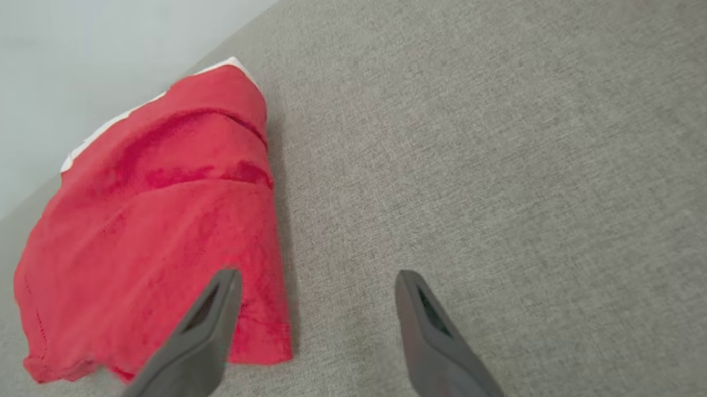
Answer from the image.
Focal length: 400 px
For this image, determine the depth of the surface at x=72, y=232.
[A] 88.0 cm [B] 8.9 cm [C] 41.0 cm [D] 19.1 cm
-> [D]
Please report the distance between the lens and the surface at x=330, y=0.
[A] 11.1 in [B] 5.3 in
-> [A]
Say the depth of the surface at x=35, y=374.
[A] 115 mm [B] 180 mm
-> [B]
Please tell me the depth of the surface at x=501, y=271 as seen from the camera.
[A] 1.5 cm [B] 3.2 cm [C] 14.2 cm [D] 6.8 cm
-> [C]
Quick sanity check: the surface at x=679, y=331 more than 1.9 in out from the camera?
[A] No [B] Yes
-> [B]
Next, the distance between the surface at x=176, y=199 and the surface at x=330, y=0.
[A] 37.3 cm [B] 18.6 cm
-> [B]
